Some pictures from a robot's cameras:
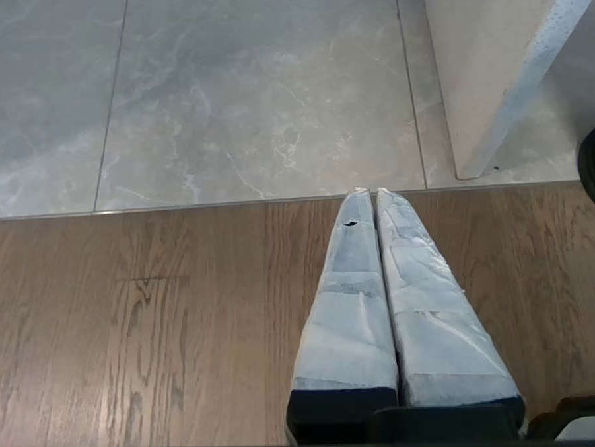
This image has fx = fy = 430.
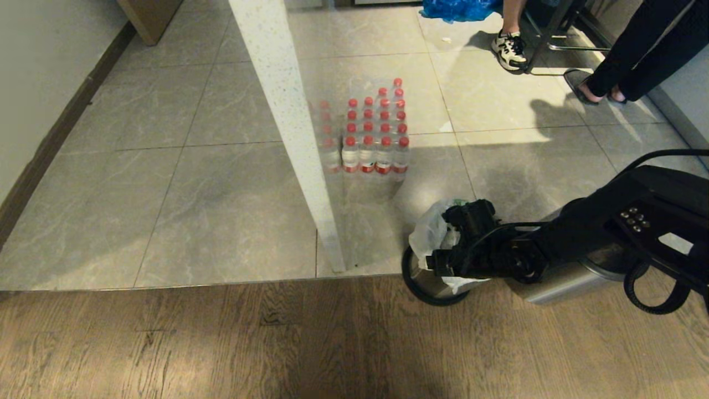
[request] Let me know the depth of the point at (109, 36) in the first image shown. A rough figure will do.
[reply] In camera coordinates, the point at (109, 36) in the first image shown has a depth of 101 cm.
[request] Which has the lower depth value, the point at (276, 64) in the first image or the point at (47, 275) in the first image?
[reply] Comparing how far the point at (276, 64) in the first image and the point at (47, 275) in the first image are from the camera, the nearer is the point at (47, 275) in the first image.
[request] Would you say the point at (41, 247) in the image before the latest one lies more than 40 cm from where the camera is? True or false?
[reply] True
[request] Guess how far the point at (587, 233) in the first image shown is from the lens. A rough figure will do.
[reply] From where the picture was taken, the point at (587, 233) in the first image shown is about 73 cm away.
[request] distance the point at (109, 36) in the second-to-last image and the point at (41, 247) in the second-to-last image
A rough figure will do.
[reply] The real-world distance between the point at (109, 36) in the second-to-last image and the point at (41, 247) in the second-to-last image is approximately 50 cm.
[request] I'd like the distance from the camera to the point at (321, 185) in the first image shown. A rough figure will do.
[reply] Judging by eye, the point at (321, 185) in the first image shown is 81 cm from the camera.
